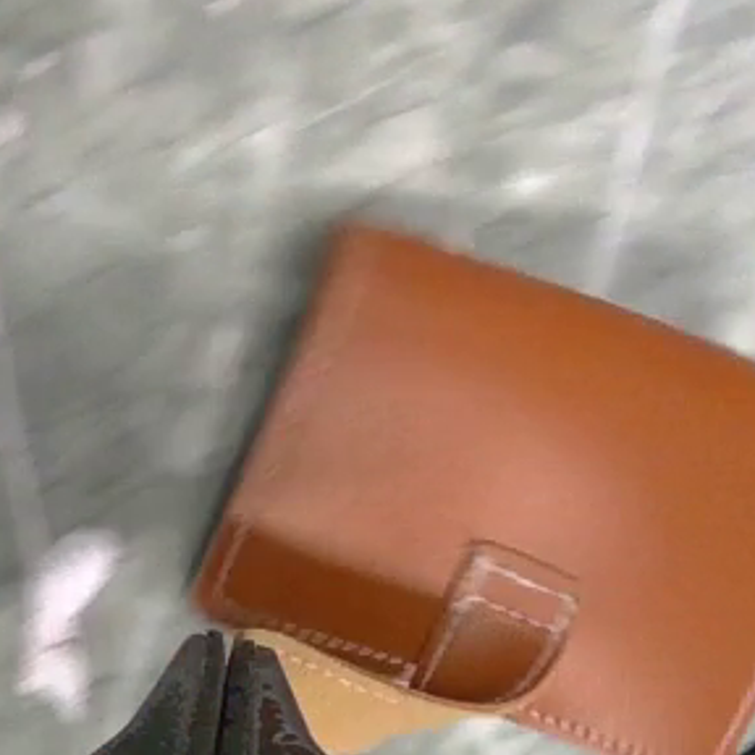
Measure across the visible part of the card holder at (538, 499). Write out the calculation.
Physical size ≈ 7.4 cm
Edge pixels: (451, 721), (615, 304)
Size in the image = sqrt((615 - 451)^2 + (721 - 304)^2) = 448 px
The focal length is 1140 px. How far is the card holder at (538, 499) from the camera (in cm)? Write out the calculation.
Distance from the camera = focal length * physical size / size in the image = 1140 * 7.4 / 448 = 18.8 cm
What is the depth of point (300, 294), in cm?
18.0
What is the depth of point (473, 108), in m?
0.186
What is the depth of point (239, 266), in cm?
17.3
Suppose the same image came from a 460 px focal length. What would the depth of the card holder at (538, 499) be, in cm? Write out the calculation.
Distance from the camera = focal length * physical size / size in the image = 460 * 7.4 / 448 = 7.6 cm
